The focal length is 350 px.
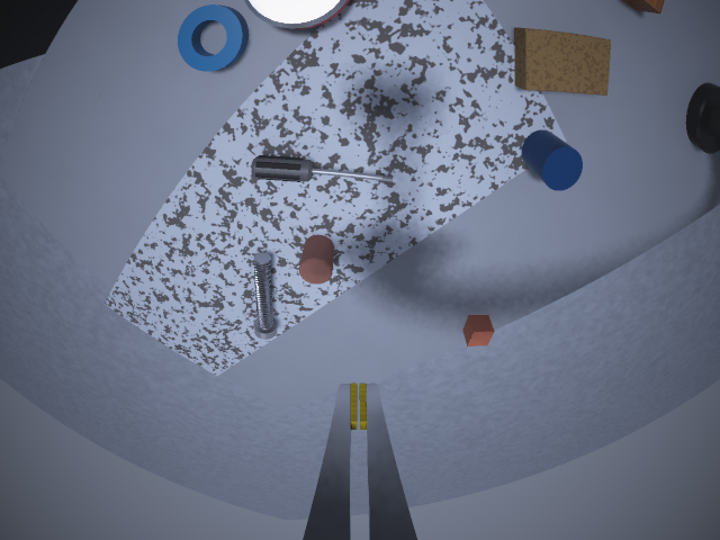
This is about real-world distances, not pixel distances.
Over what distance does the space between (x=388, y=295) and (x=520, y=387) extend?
1.84 meters

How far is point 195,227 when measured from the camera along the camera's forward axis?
354mm

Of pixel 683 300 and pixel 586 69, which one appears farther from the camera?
pixel 683 300

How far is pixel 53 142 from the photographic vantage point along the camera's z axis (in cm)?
27.1

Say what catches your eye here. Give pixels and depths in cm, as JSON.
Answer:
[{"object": "screwdriver", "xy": [298, 170], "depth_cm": 29.5}, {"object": "box", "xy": [561, 62], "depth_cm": 22.1}, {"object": "bolt", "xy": [263, 297], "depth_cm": 38.9}, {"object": "cylinder", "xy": [317, 260], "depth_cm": 33.1}, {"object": "block", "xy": [478, 330], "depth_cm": 43.0}]

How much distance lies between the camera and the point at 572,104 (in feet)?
0.88

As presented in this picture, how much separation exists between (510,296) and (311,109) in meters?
0.34

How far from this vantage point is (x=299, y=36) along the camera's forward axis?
0.24 meters

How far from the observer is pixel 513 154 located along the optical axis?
11.97 inches

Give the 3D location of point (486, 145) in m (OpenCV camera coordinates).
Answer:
(0.120, -0.118, 0.300)

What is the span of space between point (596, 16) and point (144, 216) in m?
0.52

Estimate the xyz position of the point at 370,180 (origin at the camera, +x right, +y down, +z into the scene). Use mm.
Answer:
(10, -86, 325)

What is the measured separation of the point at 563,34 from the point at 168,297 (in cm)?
53.6

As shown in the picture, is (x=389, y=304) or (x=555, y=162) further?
(x=389, y=304)

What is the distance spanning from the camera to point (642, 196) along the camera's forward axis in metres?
0.33

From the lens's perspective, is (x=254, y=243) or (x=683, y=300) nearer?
(x=254, y=243)

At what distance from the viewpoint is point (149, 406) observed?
205.9 centimetres

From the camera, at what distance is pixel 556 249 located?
38.1cm
